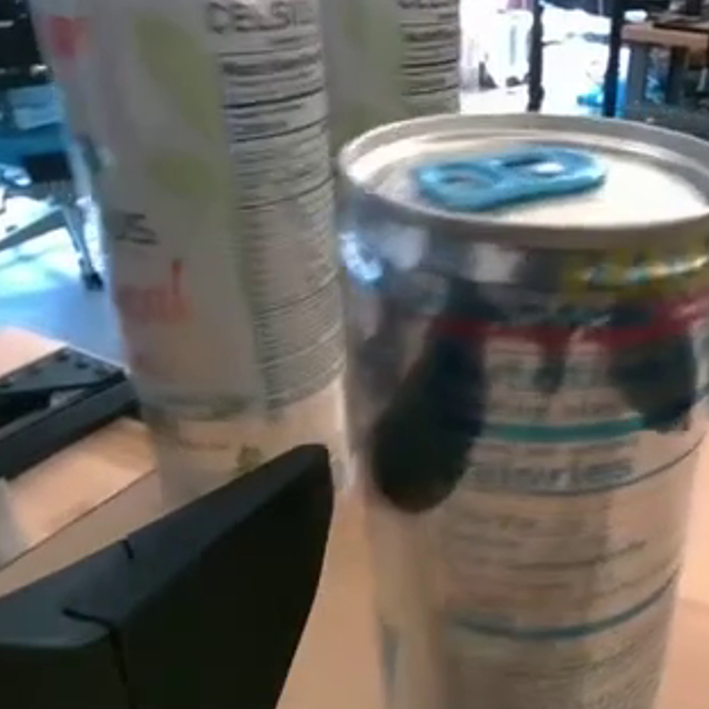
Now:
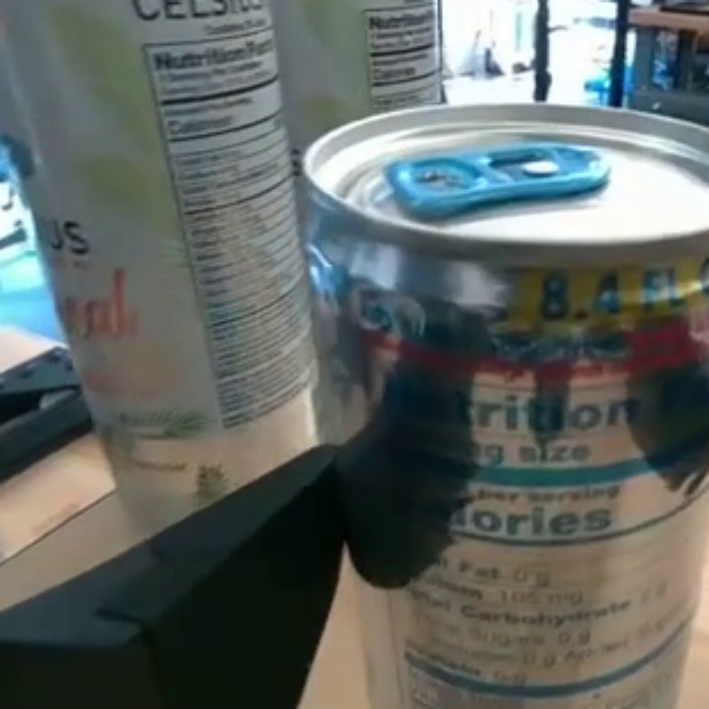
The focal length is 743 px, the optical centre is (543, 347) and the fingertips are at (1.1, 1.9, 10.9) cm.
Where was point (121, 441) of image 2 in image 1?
[169, 422]
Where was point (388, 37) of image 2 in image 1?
[422, 50]
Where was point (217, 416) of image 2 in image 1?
[261, 397]
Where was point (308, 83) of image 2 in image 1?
[348, 91]
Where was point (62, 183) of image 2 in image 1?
[131, 179]
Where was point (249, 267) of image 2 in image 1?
[294, 260]
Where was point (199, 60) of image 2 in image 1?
[261, 69]
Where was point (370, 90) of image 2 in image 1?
[403, 98]
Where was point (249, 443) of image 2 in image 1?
[284, 426]
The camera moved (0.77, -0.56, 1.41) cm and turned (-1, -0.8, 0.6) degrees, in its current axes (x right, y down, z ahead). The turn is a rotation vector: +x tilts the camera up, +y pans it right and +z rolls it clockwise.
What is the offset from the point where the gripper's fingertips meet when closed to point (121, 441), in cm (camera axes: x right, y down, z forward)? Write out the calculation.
Match in image 1: (169, 422)
Lens distortion: small
With the camera's turn undone = (169, 422) rotated by (1, 0.8, -0.6) degrees = (183, 412)
Disparity in x = 183 − 121 = 62 px
Pixels from centre = 183 − 543 = -360 px
Depth = (focal length × move right − pixels from centre × move ahead) ÷ disparity = (743 × 0.77 − (-360) × 1.41) ÷ 62 = (572.11 − (-507.6)) ÷ 62 = 1079.71 ÷ 62 = 17.4 cm
Right of the camera = (x − centre x) × depth ÷ focal length = (121 − 543) × 17.4 ÷ 743 = -9.9 cm
Down from the camera = (y − centre y) × depth ÷ focal length = (441 − 347) × 17.4 ÷ 743 = 2.2 cm
From the fingertips = (right, down, depth) − fingertips = (-9.9, 2.2, 17.4) − (1.1, 1.9, 10.9) = (-11.0, 0.3, 6.5) cm
Between the fingers? no
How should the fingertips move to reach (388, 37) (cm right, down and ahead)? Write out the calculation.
Match in image 1: (422, 50)
Lens distortion: small
With the camera's turn undone = (422, 50) rotated by (1, 0.8, -0.6) degrees = (429, 37)
Disparity in x = 429 − 388 = 41 px
Pixels from centre = 429 − 543 = -114 px
Depth = (focal length × move right − pixels from centre × move ahead) ÷ disparity = (743 × 0.77 − (-114) × 1.41) ÷ 41 = (572.11 − (-160.74)) ÷ 41 = 732.85 ÷ 41 = 17.9 cm
Right of the camera = (x − centre x) × depth ÷ focal length = (388 − 543) × 17.9 ÷ 743 = -3.7 cm
Down from the camera = (y − centre y) × depth ÷ focal length = (37 − 347) × 17.9 ÷ 743 = -7.5 cm
From the fingertips = (right, down, depth) − fingertips = (-3.7, -7.5, 17.9) − (1.1, 1.9, 10.9) = (-4.8, -9.4, 7.0) cm
Between the fingers? no
